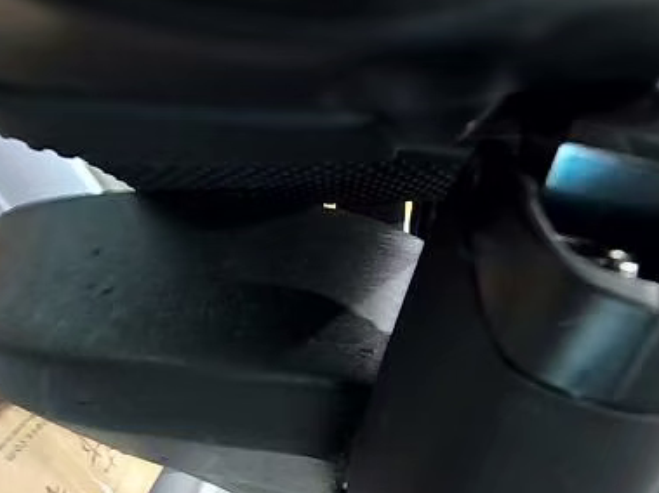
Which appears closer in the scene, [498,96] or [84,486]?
[498,96]

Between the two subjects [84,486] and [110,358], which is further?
[84,486]

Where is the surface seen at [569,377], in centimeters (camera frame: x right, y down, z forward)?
(2.4, 1.3, 5.0)

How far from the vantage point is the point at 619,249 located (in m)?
0.062

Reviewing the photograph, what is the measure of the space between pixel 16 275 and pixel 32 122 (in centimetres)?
4.3

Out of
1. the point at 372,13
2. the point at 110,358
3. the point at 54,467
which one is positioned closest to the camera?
the point at 372,13

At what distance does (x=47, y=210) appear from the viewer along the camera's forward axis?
0.102m

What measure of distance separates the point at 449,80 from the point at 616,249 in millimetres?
29

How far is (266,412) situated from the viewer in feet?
0.243

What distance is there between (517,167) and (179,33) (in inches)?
1.46

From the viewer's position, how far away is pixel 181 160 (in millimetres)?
64

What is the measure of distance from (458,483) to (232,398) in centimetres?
3.3

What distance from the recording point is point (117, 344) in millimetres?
76

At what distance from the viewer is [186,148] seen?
0.201 feet

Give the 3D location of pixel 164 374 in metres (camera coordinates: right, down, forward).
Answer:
(-0.024, 0.018, 0.074)

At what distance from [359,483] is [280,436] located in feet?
0.044

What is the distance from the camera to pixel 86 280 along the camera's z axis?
87 millimetres

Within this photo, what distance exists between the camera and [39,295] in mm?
87

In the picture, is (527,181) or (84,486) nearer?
(527,181)

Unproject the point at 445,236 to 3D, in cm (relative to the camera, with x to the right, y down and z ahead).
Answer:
(1.4, -0.1, 6.3)

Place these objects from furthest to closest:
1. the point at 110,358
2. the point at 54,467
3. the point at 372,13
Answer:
the point at 54,467 → the point at 110,358 → the point at 372,13

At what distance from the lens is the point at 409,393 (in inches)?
2.51
